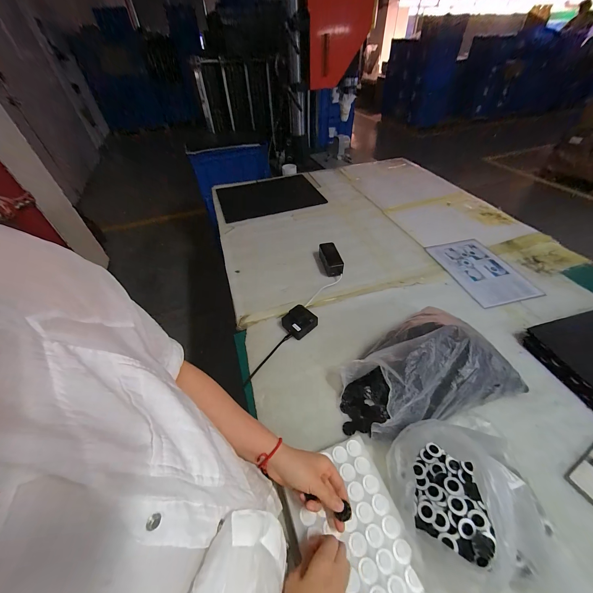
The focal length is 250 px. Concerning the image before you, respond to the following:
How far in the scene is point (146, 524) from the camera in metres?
0.181

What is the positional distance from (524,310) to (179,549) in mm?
914

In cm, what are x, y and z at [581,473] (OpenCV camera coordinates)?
(51.0, 31.8, 45.3)

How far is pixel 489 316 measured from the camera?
2.327ft

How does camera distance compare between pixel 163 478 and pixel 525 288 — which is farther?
pixel 525 288

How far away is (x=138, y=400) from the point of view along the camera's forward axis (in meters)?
0.215

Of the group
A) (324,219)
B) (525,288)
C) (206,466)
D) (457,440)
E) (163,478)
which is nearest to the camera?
(163,478)

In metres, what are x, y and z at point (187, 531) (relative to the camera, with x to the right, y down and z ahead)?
(-0.087, 0.187, 0.202)

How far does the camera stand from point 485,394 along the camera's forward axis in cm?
48.8

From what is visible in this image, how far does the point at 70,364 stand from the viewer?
18.4cm

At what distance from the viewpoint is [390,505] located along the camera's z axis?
1.367ft

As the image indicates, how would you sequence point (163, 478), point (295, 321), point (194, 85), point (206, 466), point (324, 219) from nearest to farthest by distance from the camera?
1. point (163, 478)
2. point (206, 466)
3. point (295, 321)
4. point (324, 219)
5. point (194, 85)

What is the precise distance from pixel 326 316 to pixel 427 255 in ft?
1.565

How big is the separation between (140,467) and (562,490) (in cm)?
66.2

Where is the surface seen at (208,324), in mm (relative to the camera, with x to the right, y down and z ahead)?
(-274, 86, 792)

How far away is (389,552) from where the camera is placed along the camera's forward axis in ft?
1.240

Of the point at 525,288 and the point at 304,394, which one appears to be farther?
the point at 525,288

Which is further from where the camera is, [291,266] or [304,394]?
[291,266]

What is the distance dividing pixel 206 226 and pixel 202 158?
2.560 feet

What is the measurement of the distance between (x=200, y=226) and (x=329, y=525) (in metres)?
1.014

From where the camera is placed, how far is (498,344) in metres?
0.649

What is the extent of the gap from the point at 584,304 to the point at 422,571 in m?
0.784

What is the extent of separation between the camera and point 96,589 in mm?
154
